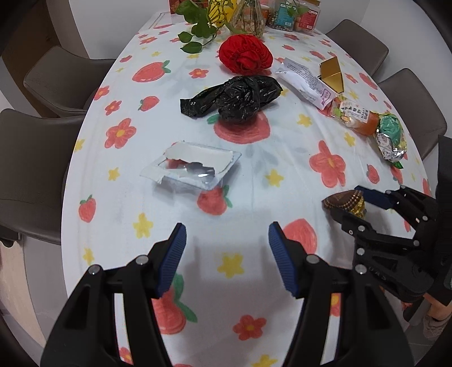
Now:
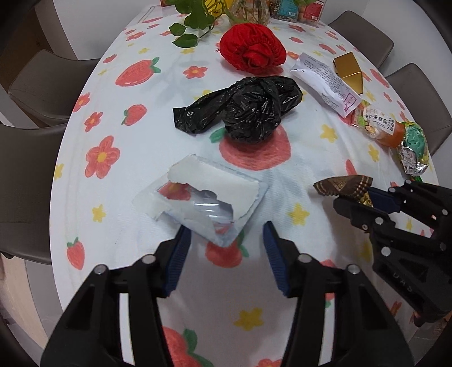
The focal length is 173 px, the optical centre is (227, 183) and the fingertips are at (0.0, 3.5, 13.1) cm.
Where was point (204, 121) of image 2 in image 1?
[203, 108]
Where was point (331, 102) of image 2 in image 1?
[308, 97]
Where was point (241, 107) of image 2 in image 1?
[229, 96]
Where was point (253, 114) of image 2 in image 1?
[237, 100]
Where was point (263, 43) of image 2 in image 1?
[252, 50]
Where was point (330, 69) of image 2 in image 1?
[309, 70]
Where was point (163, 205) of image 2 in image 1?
[164, 172]
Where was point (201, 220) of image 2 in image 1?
[192, 177]
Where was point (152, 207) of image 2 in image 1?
[156, 174]
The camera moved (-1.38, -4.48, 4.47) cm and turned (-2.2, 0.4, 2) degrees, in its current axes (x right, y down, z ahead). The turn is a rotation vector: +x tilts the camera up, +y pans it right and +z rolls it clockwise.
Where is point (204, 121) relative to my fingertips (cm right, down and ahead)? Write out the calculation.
Match in image 1: (203, 108)
Lens distortion: too large to triangulate
Depth: about 16.4 cm
Right of the camera: about -2.2 cm
Down from the camera: about -6.1 cm
Offset = (right, down, depth) - fingertips = (-2.2, -6.1, 16.4) - (0.0, 3.5, 13.1) = (-2.2, -9.6, 3.3) cm
Between the fingers? no
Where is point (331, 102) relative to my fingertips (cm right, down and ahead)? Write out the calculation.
Match in image 1: (308, 97)
Lens distortion: too large to triangulate
Depth: about 18.3 cm
Right of the camera: about 13.9 cm
Down from the camera: about -10.8 cm
Offset = (right, down, depth) - fingertips = (13.9, -10.8, 18.3) - (0.0, 3.5, 13.1) = (13.9, -14.3, 5.2) cm
Between the fingers? no
